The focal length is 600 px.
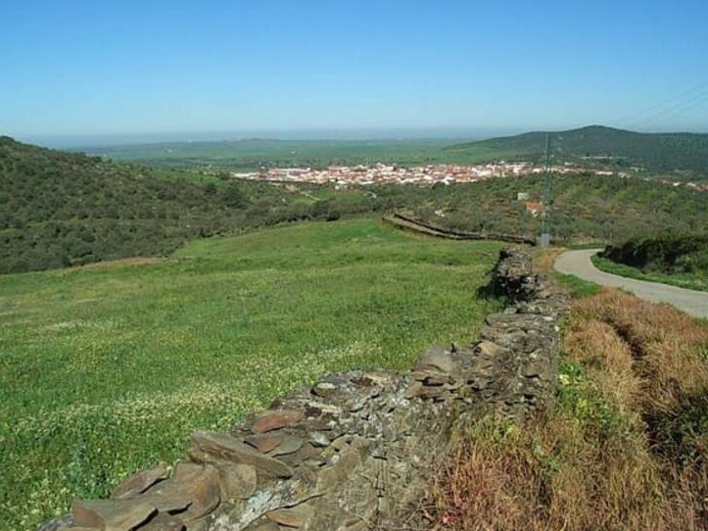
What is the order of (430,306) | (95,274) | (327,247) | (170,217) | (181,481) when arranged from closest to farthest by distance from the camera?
(181,481) < (430,306) < (95,274) < (327,247) < (170,217)

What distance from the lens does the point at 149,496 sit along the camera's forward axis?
353 cm

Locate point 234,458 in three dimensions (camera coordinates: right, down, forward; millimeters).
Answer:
(-798, 1292, 4007)

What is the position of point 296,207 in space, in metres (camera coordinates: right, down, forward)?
(-6.74, -6.81, 69.44)

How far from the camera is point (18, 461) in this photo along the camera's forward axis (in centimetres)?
691

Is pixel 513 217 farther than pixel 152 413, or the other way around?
pixel 513 217

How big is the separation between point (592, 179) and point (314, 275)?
53.2 metres

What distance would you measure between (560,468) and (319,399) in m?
2.29

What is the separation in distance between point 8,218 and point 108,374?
57879mm

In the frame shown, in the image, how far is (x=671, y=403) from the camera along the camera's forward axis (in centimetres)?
714

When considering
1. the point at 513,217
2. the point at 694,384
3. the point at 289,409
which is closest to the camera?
the point at 289,409

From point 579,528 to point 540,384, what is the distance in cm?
320

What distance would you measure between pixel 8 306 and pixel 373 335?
20.3m

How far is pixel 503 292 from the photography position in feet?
58.4

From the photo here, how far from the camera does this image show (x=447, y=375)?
6.23 m

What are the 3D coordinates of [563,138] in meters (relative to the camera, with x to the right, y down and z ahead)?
(26.62, -16.11, 75.09)

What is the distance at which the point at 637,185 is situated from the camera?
66.0m

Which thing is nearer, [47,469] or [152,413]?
[47,469]

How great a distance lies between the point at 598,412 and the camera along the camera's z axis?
7.21m

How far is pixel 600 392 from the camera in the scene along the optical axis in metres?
7.93

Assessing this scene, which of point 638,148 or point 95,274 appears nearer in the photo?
point 95,274

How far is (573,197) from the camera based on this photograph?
205ft

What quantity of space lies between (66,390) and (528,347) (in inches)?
330
